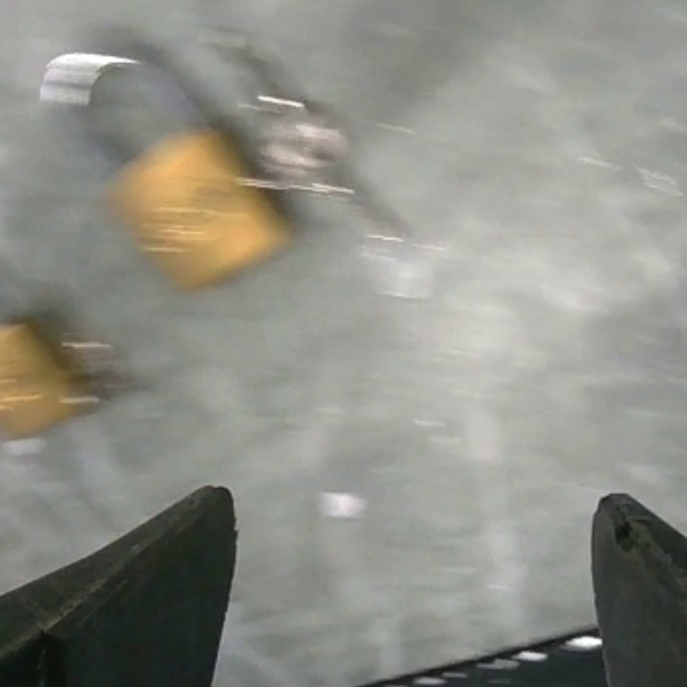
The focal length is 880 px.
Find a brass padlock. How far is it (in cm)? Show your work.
Pixel: (192, 202)
Edges: (76, 53), (247, 267)
Size in the image = √((247 - 76)² + (267 - 53)²) = 274 px
True size ≈ 6.3 cm
Distance = focal length × true size / size in the image = 880 × 6.3 / 274 = 20.2 cm
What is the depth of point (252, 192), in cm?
20.4
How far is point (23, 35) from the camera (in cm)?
20.4
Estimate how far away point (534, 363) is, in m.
0.225
